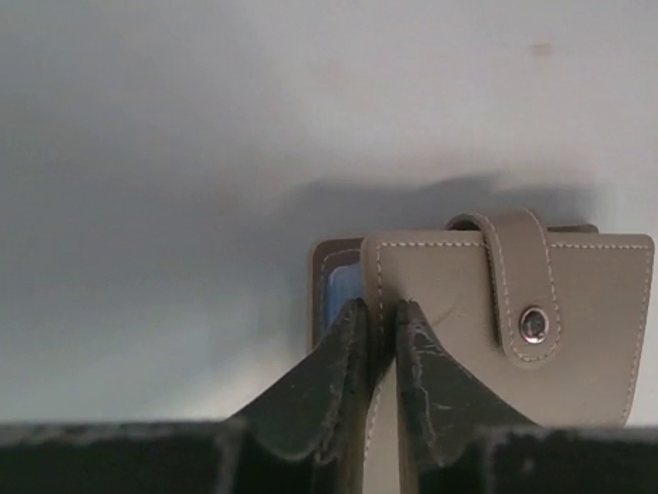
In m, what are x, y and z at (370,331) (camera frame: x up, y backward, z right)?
(-0.016, -0.118, 0.008)

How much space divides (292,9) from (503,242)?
0.079 m

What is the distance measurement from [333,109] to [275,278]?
45mm

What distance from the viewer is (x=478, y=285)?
0.517 ft

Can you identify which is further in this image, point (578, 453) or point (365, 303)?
point (365, 303)

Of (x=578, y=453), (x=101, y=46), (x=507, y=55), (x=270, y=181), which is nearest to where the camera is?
(x=578, y=453)

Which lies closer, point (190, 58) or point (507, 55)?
point (190, 58)

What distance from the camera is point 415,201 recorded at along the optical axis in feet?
0.553

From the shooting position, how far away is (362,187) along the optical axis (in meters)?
0.161

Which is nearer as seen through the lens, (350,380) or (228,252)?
(350,380)

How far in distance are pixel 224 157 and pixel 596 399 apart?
12.9 cm

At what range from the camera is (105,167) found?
13.4 centimetres

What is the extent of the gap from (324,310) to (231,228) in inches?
1.22

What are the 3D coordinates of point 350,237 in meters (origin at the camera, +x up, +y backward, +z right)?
(0.003, -0.162, 0.006)

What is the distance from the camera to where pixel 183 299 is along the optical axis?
5.77 inches

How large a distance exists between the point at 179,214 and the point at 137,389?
4.2 cm

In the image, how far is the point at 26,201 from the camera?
5.09 inches

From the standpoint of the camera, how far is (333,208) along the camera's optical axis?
158 millimetres

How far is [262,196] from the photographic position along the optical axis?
15.0cm

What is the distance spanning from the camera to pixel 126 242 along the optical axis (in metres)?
0.139

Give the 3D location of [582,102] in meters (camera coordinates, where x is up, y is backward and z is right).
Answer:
(0.047, -0.188, 0.082)

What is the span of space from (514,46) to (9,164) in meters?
0.134

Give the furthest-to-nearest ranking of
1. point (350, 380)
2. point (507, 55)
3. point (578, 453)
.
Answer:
point (507, 55), point (350, 380), point (578, 453)
